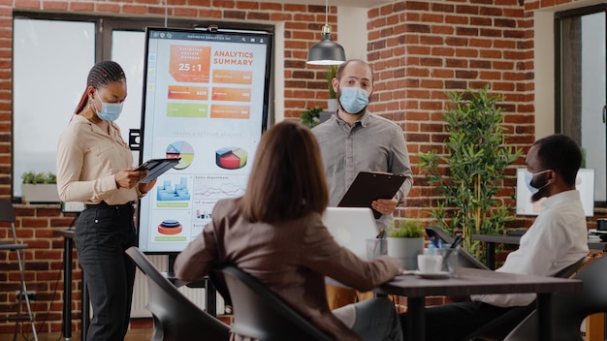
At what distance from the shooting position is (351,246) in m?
3.21

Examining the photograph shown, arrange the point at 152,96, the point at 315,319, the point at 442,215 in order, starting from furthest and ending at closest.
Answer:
the point at 442,215 > the point at 152,96 > the point at 315,319

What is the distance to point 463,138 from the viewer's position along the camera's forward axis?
267 inches

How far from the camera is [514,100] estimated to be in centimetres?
723

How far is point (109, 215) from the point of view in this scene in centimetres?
397

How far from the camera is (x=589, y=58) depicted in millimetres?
7207

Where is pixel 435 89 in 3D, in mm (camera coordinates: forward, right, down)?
(6938, 992, -607)

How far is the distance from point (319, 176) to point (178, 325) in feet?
2.54

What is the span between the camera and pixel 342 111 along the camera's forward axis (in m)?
4.45

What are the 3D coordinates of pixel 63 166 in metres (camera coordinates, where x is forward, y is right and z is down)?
(4.00, -1.04, -0.02)

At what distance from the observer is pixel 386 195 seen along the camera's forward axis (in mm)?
4090

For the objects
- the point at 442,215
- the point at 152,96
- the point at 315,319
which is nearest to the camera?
the point at 315,319

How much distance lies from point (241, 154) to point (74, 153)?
38.2 inches

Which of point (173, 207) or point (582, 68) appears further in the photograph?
point (582, 68)

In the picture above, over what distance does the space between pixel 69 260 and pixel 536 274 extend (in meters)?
4.25

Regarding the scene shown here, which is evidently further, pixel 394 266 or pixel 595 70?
pixel 595 70

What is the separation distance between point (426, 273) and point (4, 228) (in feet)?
16.7

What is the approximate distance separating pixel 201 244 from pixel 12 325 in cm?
502

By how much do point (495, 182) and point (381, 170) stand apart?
2.90m

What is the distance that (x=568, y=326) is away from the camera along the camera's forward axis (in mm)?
3254

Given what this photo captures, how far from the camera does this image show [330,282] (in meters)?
2.96

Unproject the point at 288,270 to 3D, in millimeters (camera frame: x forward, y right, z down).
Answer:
(2586, -42, 280)

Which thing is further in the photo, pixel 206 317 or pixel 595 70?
pixel 595 70
